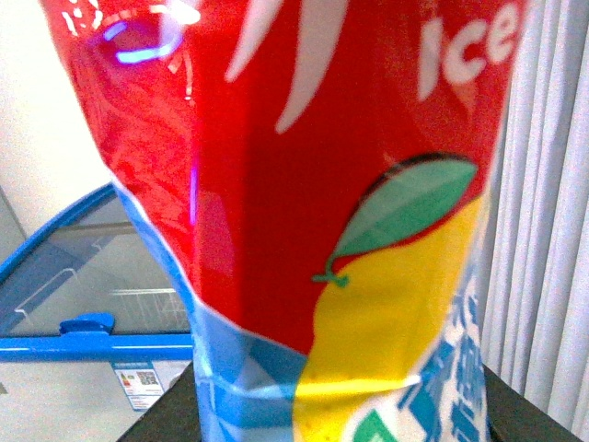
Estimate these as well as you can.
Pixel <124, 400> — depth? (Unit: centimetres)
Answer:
58.4 centimetres
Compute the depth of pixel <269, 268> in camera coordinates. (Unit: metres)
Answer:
0.061 metres
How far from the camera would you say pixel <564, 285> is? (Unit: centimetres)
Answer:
42.8 centimetres
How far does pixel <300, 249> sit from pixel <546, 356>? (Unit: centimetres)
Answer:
54.5 centimetres
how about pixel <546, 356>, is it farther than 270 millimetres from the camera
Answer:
yes
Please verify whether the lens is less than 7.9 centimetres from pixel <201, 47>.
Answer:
yes
